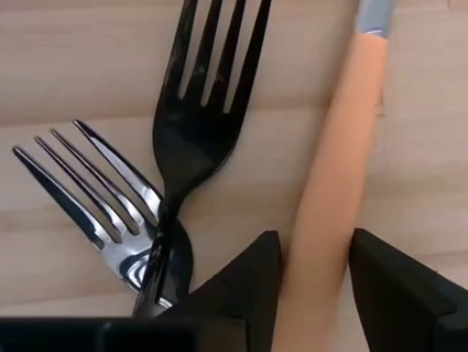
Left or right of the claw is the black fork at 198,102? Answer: Looks like left.
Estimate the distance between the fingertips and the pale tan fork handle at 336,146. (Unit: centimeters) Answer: approx 3.1 cm
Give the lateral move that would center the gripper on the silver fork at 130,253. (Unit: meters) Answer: Something like 0.055 m to the left.
